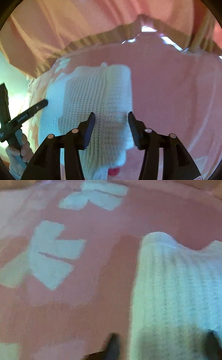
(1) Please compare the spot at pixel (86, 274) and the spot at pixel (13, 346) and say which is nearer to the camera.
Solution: spot at pixel (13, 346)
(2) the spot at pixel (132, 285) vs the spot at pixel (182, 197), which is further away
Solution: spot at pixel (182, 197)
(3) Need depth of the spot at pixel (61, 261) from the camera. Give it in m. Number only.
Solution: 0.224
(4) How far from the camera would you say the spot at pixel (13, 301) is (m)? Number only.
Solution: 0.192
